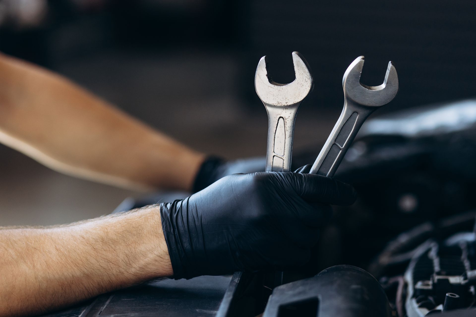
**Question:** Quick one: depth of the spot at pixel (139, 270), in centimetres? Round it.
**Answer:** 60 centimeters

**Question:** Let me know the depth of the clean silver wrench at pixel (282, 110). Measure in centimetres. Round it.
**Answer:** 61 centimeters

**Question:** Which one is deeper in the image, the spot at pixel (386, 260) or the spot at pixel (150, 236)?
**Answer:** The spot at pixel (386, 260)

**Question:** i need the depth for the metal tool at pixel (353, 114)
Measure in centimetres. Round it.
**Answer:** 60 centimeters

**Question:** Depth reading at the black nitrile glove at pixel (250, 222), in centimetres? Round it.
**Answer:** 58 centimeters

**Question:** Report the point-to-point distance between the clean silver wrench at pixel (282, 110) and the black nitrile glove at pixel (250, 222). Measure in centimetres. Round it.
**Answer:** 11 centimeters

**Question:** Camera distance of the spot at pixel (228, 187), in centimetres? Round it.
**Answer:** 59 centimeters

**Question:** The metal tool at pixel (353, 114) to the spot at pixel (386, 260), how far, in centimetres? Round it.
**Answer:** 26 centimeters

